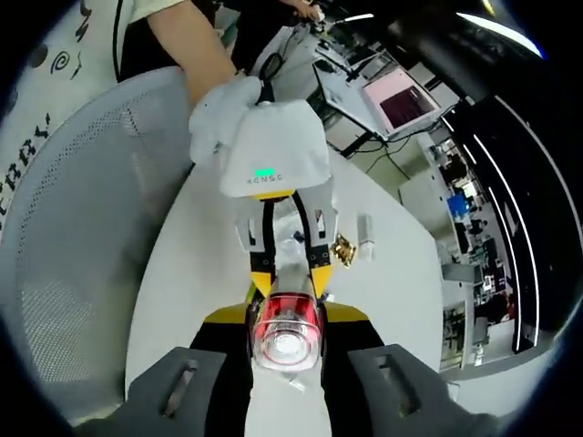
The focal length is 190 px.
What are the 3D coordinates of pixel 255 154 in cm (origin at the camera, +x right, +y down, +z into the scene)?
(-1.6, -3.3, 9.4)

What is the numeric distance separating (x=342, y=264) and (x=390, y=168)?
3.17 metres

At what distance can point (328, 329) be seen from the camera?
0.08m

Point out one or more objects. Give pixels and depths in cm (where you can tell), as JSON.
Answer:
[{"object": "white tube", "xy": [367, 236], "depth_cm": 44.3}, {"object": "mesh chair", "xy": [83, 255]}]

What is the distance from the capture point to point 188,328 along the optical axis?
200 millimetres

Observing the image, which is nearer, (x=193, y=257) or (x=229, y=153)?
(x=229, y=153)

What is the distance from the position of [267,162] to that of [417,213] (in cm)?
275.7

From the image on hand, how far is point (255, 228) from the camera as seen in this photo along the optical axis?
0.18 meters

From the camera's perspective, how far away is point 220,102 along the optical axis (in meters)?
0.09

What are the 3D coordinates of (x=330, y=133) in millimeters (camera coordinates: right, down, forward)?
(466, -940, 1927)

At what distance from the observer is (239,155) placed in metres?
0.10

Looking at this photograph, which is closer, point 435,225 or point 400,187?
point 435,225

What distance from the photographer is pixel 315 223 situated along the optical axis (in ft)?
0.56

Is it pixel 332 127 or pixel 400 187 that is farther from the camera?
pixel 400 187

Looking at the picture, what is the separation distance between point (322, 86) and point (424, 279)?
81.2 cm

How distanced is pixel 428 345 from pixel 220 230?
860 millimetres

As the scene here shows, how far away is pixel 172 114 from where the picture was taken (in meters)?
0.21

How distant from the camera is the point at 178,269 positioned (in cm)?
22.5
